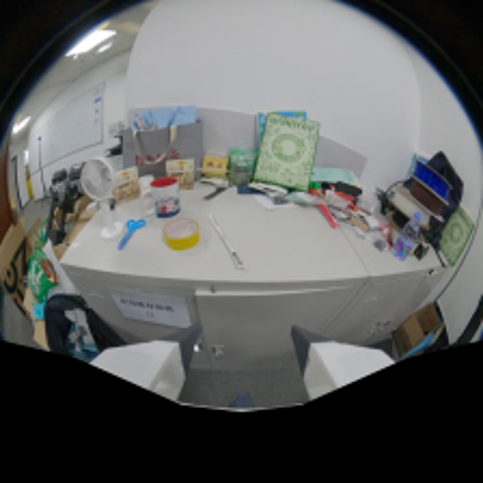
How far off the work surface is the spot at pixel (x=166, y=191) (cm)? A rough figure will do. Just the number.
8

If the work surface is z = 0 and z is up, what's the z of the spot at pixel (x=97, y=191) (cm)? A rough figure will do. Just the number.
13

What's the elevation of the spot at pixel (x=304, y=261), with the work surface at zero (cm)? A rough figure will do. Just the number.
0

